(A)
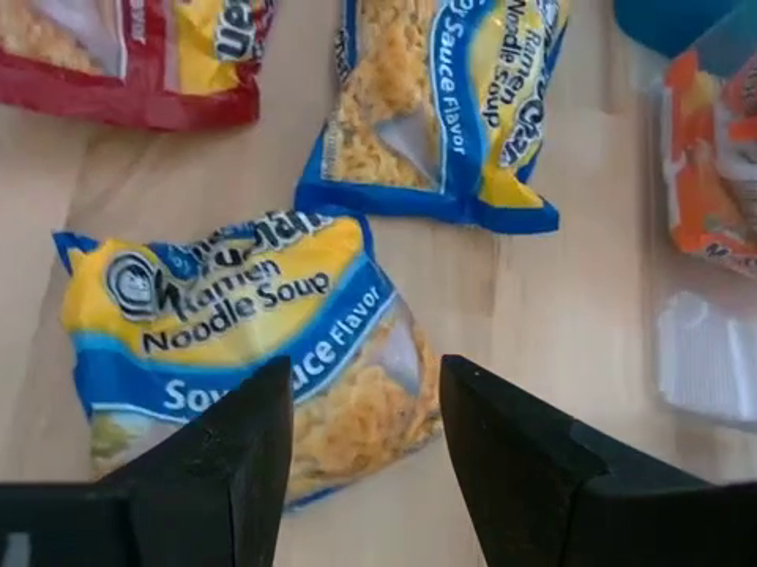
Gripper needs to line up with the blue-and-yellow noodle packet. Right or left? left
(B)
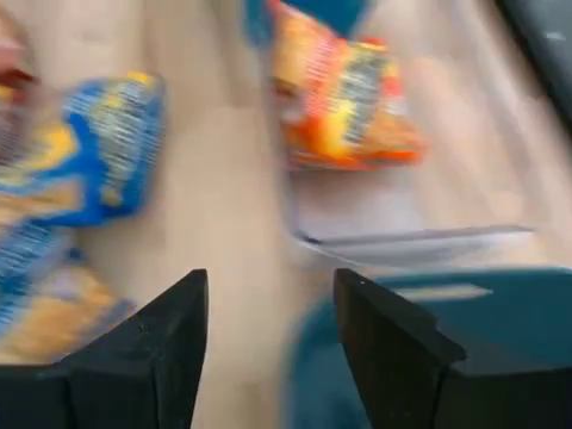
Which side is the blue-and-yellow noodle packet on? left
